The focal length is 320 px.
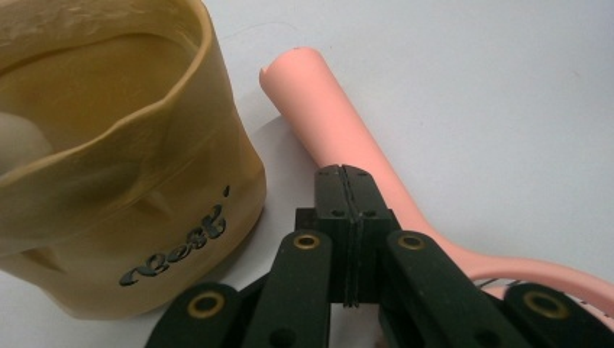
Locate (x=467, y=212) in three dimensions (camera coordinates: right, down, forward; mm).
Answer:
(66, 16, 129)

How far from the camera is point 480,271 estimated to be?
84mm

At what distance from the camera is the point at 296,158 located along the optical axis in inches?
5.77

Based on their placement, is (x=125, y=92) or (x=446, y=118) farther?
(x=446, y=118)

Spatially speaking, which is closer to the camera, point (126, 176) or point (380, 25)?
point (126, 176)

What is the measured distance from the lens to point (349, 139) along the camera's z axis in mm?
108

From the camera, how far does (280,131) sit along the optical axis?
15.6 cm

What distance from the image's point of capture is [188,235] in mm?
89

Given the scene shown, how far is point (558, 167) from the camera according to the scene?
0.138 metres

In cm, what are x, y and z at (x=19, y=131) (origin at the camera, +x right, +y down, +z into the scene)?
(-5.3, -0.8, 5.7)

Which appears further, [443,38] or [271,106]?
[443,38]

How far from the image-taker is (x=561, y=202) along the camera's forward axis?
0.425ft

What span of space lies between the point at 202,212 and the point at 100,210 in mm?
27

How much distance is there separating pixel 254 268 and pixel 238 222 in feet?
0.077

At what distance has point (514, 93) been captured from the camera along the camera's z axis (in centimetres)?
16.3

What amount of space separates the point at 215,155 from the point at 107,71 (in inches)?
2.29

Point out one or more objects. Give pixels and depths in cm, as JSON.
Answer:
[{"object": "tan paper cup", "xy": [109, 180], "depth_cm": 6.2}]
